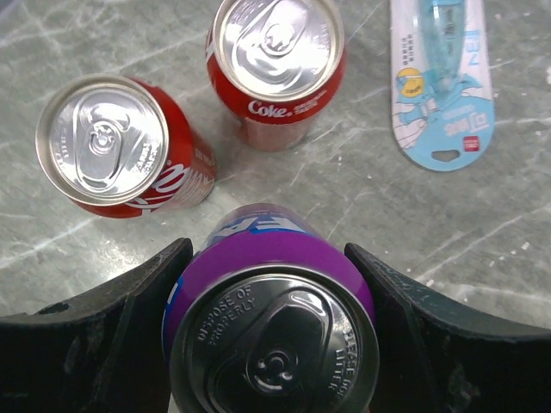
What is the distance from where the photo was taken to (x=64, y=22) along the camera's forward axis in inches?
9.67

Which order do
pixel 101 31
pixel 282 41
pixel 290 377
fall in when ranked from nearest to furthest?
pixel 290 377
pixel 282 41
pixel 101 31

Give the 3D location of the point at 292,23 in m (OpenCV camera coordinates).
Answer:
(0.007, -0.076, 0.137)

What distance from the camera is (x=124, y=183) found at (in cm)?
13.8

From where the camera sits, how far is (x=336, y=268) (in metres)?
0.095

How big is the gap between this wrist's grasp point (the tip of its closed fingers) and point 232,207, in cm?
11.0

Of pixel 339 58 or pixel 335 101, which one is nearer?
pixel 339 58

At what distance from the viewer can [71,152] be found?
0.137 m

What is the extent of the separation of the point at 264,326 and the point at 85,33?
0.265m

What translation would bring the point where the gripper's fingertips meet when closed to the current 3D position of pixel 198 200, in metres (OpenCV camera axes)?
(-0.053, -0.025, 0.080)

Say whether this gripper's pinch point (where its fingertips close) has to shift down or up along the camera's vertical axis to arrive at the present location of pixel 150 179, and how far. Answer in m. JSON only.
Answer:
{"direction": "up", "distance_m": 0.031}

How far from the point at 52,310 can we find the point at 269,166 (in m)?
0.192

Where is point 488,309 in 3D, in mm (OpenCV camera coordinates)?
(169, 79, 263)

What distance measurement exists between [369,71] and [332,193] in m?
0.097

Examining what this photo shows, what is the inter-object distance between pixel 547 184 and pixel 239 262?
0.286m

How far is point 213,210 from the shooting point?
25.3 cm

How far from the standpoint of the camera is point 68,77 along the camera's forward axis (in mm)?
247

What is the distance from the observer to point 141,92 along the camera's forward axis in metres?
0.139

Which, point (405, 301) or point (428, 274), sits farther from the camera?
point (428, 274)

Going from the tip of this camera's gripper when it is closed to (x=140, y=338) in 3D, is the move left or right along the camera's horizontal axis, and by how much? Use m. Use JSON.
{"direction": "left", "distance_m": 0.037}

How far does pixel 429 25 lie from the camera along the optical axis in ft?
0.818

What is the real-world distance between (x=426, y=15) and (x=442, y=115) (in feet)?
0.247

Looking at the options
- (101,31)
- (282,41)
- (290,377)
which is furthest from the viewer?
(101,31)

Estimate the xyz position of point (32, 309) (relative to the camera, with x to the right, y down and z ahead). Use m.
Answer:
(-0.181, 0.075, 0.249)

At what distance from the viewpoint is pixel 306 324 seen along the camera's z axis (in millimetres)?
87

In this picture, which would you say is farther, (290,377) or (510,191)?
(510,191)
